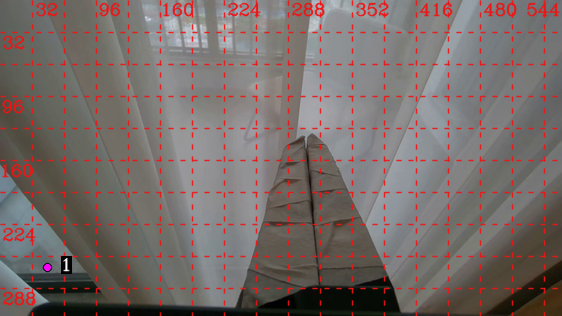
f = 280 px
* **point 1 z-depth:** 113.1 cm
